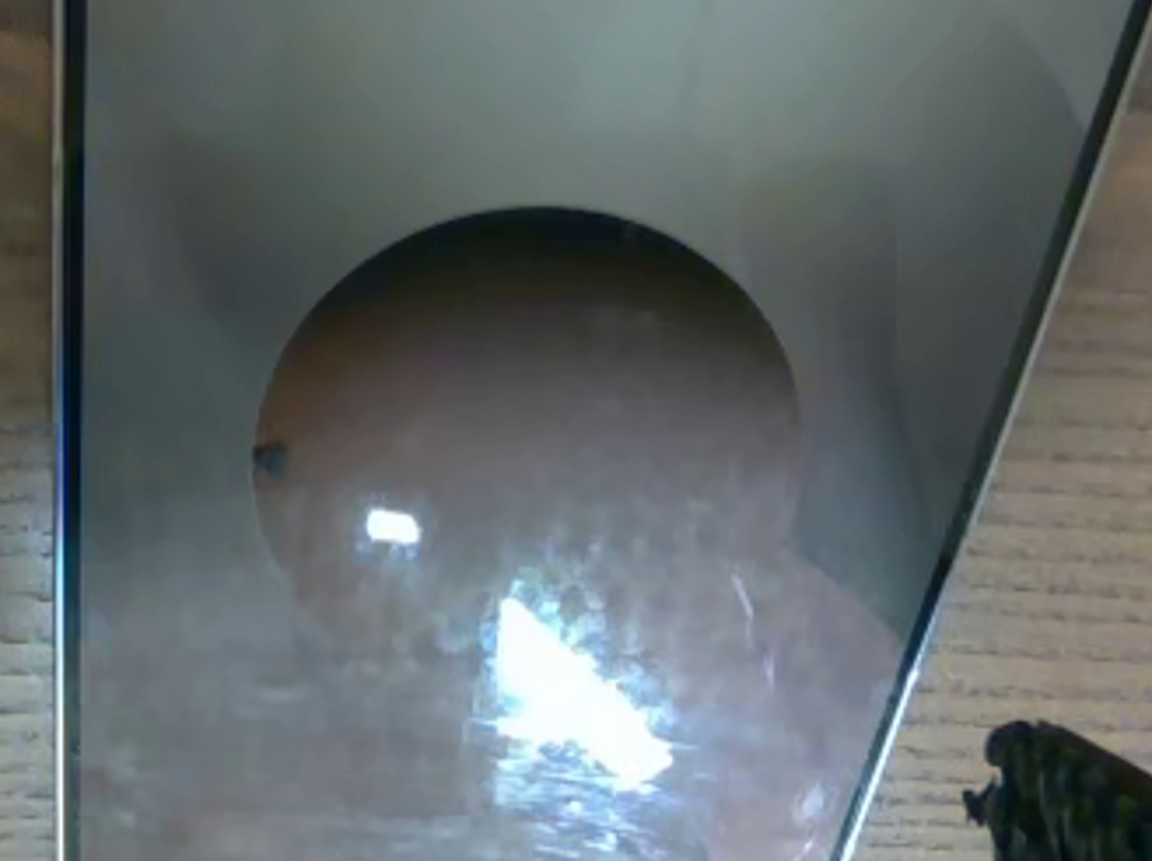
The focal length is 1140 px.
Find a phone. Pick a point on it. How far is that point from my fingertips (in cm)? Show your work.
Where the fingertips would meet: at (445, 786), depth ≈ 9.5 cm
Phone: at (593, 85), depth ≈ 8.6 cm
Ahead = object depth - fingertip depth = 8.6 - 9.5 = -0.9 cm
Right of the fingertips ≈ 1.1 cm
Down from the fingertips ≈ -5.6 cm
Distance = √(ahead² + right² + down²) = √((-0.9)² + 1.1² + (-5.6)²) = 5.8 cm
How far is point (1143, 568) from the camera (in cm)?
11.4
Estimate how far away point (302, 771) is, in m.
0.111
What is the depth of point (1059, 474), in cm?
10.9
